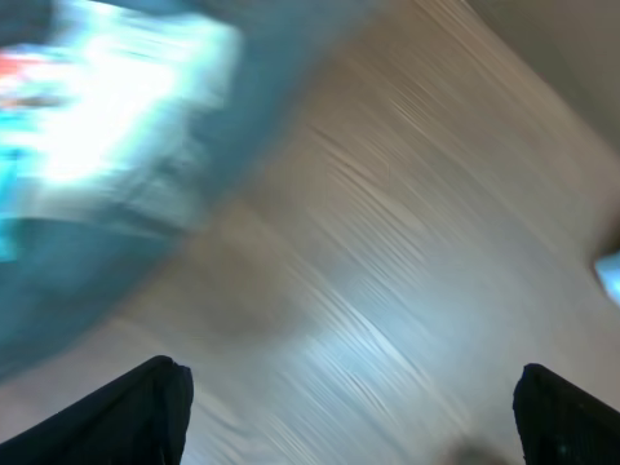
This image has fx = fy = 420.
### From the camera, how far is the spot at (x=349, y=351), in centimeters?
44.2

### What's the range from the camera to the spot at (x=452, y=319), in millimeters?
453

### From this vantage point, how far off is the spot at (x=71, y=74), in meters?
0.409

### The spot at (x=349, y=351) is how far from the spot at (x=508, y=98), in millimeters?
361

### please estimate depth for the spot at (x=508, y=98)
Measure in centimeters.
49.8

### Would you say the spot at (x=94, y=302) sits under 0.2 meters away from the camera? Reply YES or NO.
NO

